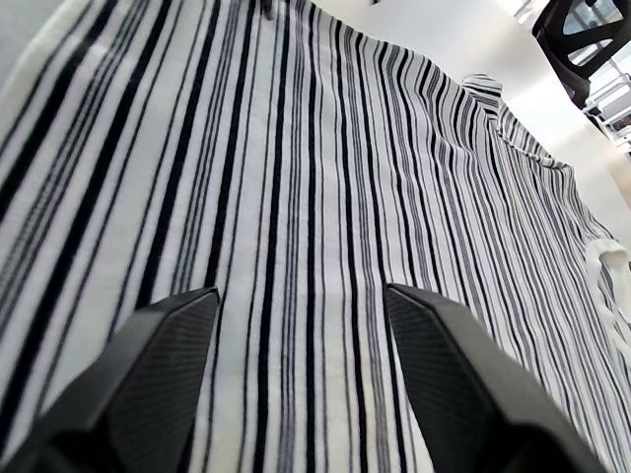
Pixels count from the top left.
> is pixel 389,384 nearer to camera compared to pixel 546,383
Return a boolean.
true
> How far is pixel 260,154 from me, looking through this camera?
15.1 cm
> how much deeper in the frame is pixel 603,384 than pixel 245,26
5.5 cm
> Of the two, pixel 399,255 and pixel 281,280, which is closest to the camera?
pixel 281,280
